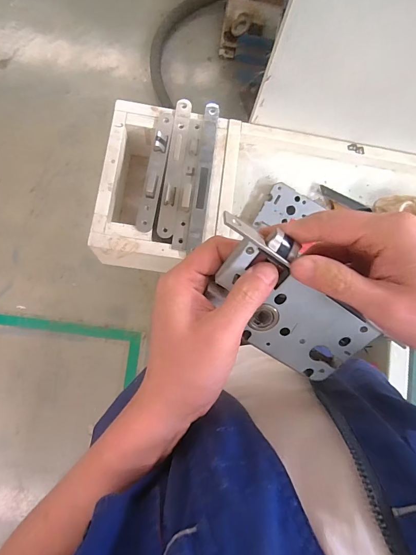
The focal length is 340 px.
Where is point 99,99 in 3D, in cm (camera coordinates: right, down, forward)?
(-53.3, -87.2, 167.3)

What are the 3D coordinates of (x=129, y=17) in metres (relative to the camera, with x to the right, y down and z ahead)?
(-0.426, -1.413, 1.873)

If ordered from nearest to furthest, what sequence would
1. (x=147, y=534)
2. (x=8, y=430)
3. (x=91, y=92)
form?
(x=147, y=534) < (x=8, y=430) < (x=91, y=92)

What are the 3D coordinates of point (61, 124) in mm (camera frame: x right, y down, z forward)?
(-690, -718, 1598)

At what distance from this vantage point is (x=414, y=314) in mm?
191

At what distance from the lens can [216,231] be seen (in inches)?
17.94

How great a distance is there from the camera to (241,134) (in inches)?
19.41

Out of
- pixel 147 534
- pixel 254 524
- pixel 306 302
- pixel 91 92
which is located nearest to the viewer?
pixel 254 524

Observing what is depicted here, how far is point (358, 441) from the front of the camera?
205 mm

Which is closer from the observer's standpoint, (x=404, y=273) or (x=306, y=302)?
(x=404, y=273)

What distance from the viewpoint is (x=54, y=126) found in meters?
1.596

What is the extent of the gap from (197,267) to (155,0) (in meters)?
2.245

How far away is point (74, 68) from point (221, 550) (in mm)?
2104

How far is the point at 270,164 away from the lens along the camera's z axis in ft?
1.692

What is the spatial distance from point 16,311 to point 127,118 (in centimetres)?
140.4

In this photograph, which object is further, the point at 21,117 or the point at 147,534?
the point at 21,117

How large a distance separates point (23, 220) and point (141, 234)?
4.751 feet

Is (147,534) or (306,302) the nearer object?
(147,534)

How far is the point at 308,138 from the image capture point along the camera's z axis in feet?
1.629

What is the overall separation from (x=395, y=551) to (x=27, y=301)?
1.728 m

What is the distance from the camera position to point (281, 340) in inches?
10.11

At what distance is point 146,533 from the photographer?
0.194 m

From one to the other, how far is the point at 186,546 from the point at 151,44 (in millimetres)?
2166
